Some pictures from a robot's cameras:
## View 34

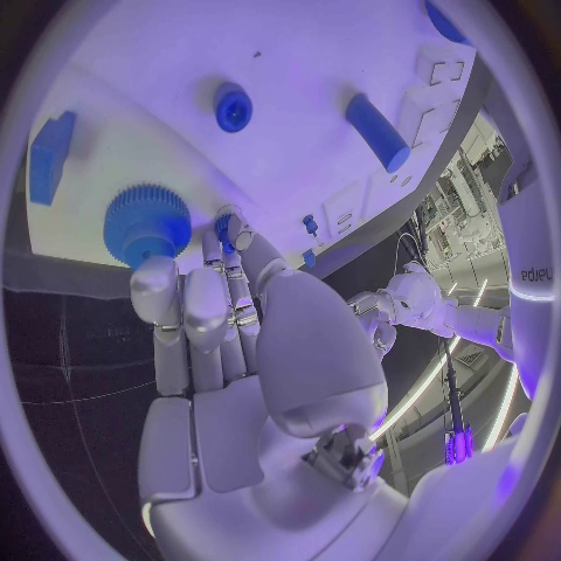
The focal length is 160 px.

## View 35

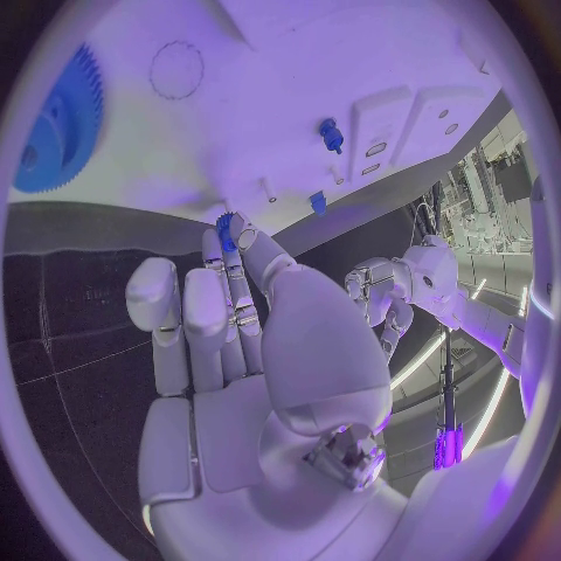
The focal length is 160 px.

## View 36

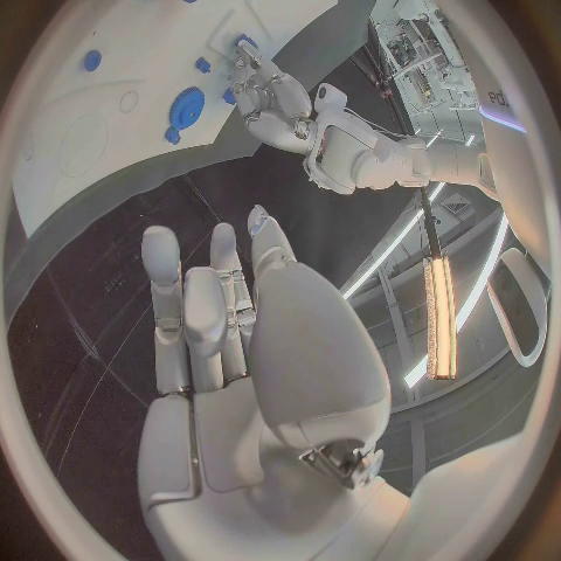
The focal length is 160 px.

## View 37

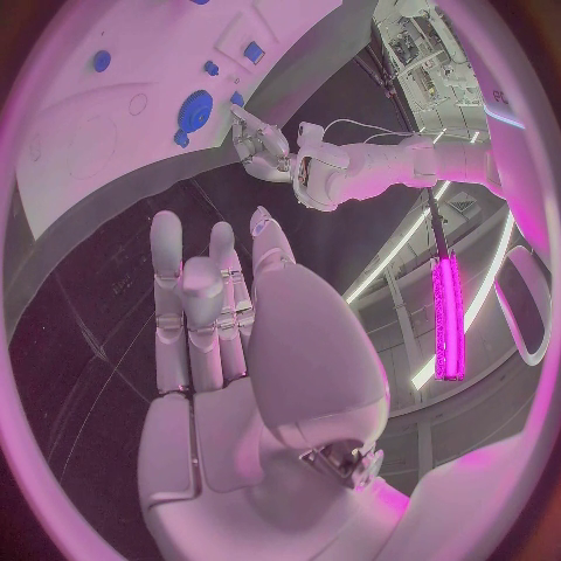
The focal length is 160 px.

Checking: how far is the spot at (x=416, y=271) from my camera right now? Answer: About 89.0 inches.
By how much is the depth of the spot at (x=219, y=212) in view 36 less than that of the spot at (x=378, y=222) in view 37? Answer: 9.9 inches.
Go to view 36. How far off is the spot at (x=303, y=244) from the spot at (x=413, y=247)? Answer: About 110.6 inches.
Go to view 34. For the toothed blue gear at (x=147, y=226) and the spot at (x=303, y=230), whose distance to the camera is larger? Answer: The spot at (x=303, y=230).
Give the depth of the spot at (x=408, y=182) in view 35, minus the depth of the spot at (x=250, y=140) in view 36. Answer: -10.4 inches.
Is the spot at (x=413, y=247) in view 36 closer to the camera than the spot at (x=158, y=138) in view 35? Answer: No.
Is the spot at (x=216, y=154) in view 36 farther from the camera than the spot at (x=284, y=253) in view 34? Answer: Yes.
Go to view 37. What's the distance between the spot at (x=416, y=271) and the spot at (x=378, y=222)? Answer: About 84.1 inches.
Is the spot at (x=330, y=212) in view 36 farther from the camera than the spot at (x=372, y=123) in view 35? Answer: Yes.
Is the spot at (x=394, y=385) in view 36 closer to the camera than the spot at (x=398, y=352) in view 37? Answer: Yes.
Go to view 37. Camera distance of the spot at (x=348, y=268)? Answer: About 50.2 inches.
